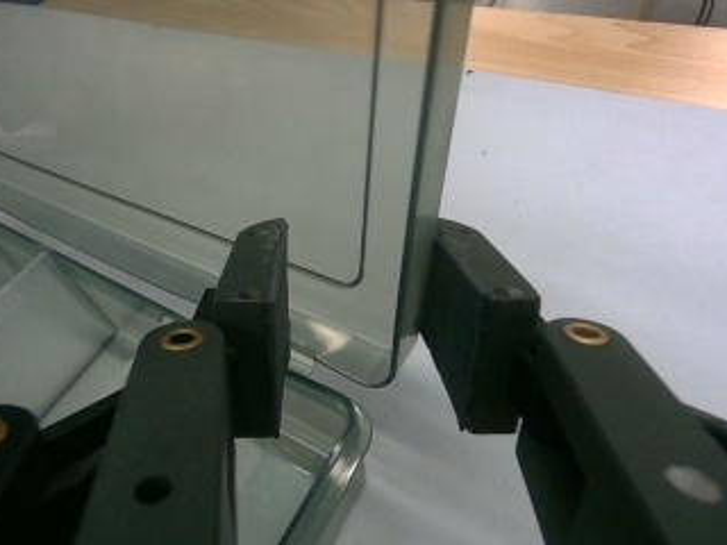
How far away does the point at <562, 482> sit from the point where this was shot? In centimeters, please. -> 6.4
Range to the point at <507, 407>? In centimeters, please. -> 7.8
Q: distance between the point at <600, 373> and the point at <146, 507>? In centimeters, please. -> 5.2
